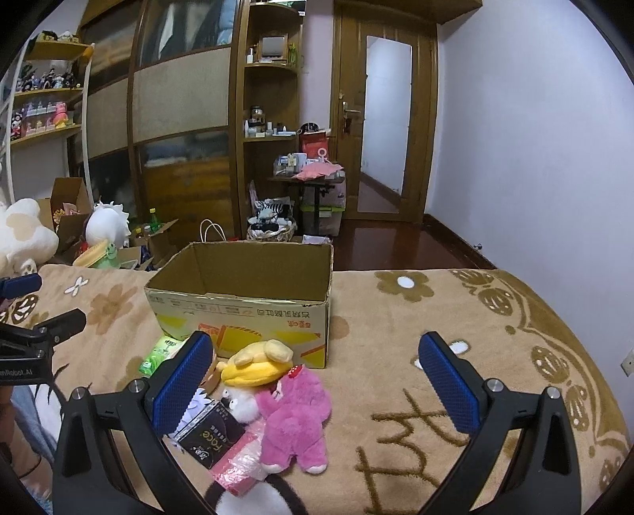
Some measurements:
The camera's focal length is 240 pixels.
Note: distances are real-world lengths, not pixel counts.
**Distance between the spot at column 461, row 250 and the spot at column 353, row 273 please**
1.5 metres

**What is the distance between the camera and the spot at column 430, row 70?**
1.4 metres

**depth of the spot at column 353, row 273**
0.5 metres

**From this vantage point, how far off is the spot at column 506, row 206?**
1.1 metres

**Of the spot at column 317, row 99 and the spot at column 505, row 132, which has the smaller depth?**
the spot at column 505, row 132

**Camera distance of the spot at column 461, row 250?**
1.6 metres

